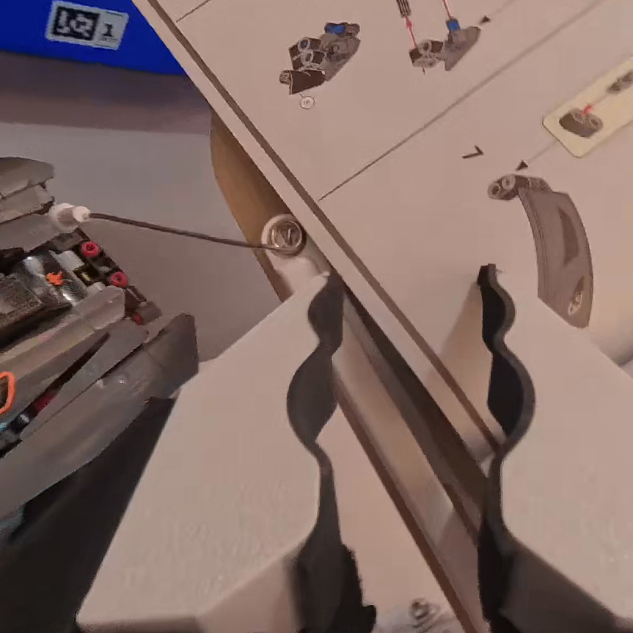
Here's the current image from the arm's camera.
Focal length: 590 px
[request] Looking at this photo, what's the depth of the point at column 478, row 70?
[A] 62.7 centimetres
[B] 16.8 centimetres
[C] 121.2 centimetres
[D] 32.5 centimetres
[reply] [B] 16.8 centimetres
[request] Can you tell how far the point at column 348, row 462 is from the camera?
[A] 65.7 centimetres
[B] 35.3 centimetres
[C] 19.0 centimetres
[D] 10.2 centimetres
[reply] [B] 35.3 centimetres
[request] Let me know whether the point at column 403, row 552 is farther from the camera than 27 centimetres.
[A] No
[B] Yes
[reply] [B] Yes
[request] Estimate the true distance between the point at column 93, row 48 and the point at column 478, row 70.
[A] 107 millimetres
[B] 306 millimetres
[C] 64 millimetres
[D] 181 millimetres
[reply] [B] 306 millimetres
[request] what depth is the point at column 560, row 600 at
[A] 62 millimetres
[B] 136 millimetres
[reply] [A] 62 millimetres
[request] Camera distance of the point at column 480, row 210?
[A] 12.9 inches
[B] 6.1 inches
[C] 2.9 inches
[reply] [B] 6.1 inches
